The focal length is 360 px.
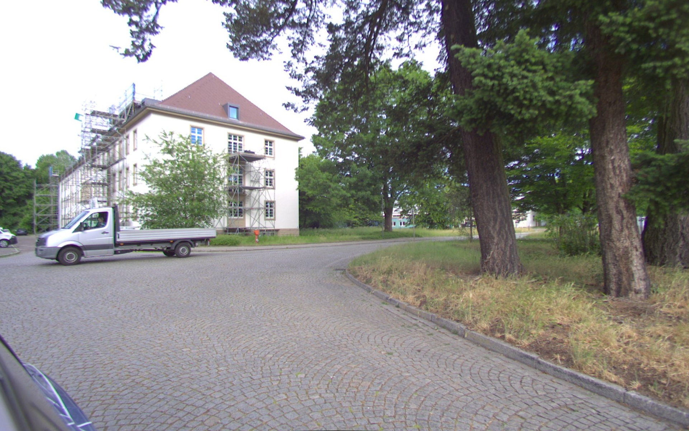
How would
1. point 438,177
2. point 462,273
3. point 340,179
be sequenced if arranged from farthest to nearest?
point 340,179
point 438,177
point 462,273

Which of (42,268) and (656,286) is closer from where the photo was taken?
(656,286)

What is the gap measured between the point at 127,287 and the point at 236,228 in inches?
1173

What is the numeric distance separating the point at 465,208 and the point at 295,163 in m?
25.7

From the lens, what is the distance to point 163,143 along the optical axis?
2862cm

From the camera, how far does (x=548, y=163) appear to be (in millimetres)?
17671

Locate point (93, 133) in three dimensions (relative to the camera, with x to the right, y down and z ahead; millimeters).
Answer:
(-28758, -9190, 41989)

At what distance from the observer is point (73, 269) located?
13162mm

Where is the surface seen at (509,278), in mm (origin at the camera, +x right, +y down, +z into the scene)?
(3083, 1138, 6481)

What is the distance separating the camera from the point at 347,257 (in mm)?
18225

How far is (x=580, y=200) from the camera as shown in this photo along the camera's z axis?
19.7m

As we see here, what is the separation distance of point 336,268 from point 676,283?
10235 mm

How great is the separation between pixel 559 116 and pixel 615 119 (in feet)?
3.18

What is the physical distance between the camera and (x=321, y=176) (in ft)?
104

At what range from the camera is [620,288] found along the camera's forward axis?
5.18 m

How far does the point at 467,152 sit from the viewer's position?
8173 mm

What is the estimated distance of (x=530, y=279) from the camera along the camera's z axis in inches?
245

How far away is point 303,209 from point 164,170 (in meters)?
23.7

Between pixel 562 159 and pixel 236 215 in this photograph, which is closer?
pixel 562 159

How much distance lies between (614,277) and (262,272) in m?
9.51

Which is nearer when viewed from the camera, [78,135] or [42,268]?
[42,268]

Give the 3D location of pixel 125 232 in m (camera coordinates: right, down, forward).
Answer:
(-9.13, 0.76, 15.31)

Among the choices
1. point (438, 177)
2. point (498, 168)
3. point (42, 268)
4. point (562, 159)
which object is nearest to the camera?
point (498, 168)
